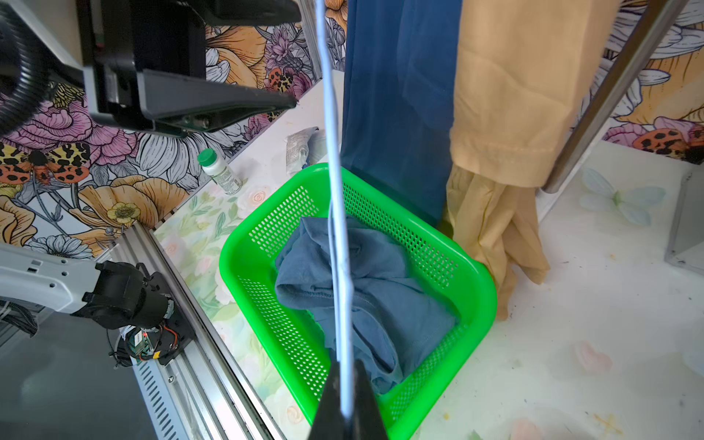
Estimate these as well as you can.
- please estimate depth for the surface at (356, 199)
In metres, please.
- 0.443 m
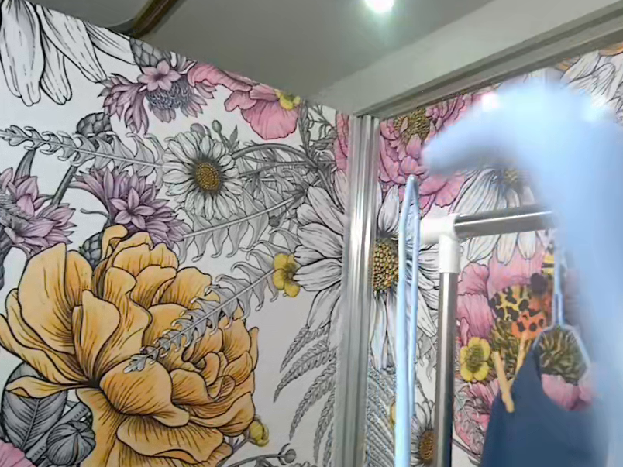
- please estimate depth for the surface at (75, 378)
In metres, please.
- 0.683 m
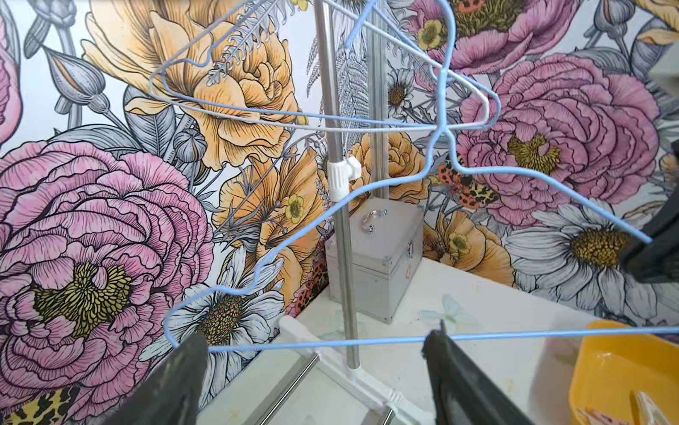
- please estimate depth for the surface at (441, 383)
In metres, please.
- 0.095 m
